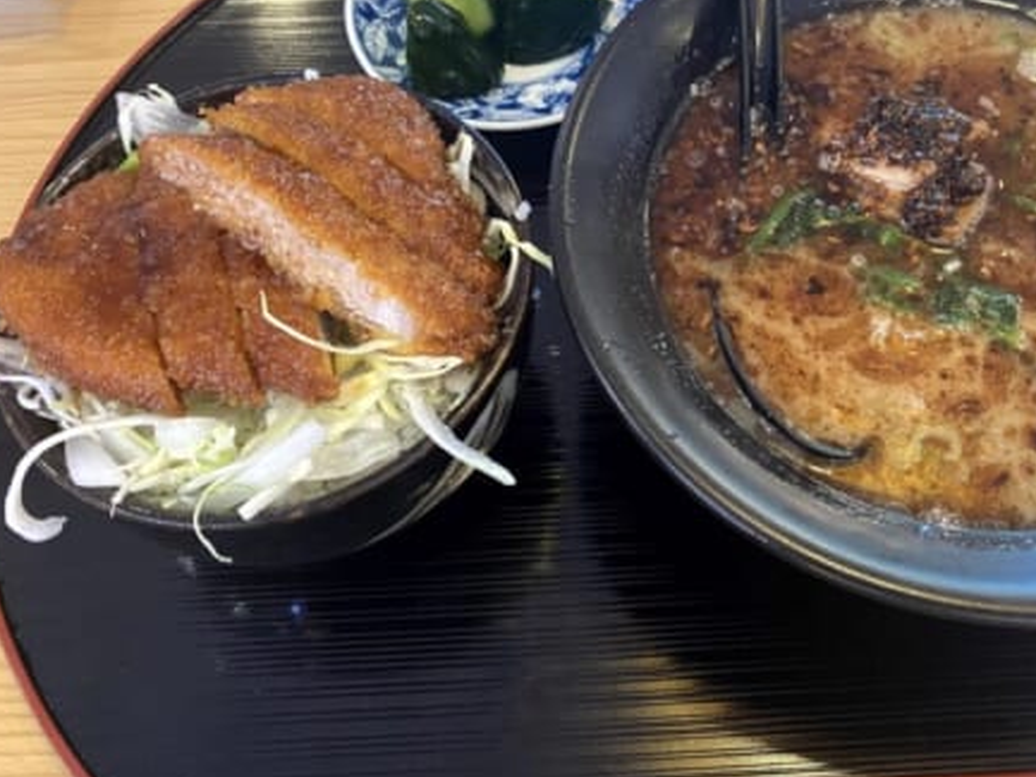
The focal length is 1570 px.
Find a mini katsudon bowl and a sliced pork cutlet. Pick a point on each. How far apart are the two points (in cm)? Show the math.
Mini katsudon bowl: pixel (264, 321), depth ≈ 36.8 cm
Sliced pork cutlet: pixel (321, 245), depth ≈ 36.5 cm
Offset in the image plane ≈ 2.3 cm
Depth offset = 36.8 - 36.5 = 0.3 cm
Total distance = √(offset in the image plane² + depth offset²) = √(2.3² + 0.3²) = 2.3 cm
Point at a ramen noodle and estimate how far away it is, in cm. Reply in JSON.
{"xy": [972, 266], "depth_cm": 39.6}
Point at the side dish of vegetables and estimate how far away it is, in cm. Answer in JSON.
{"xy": [494, 13], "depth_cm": 49.1}
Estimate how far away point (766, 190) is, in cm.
40.6
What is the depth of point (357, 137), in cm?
39.4
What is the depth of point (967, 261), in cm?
39.7
